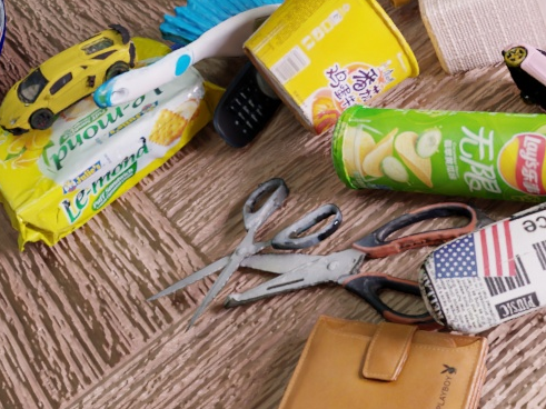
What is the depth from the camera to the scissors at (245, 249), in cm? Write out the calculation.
Edge pixels: (191, 320), (340, 221)
Physical size across the view ≈ 14.8 cm
Apparent size = √((340 − 191)² + (320 − 221)²) = 179 px
Focal length ≈ 1020 px
Depth = focal length × physical size ÷ apparent size = 1020 × 14.8 ÷ 179 = 84.3 cm
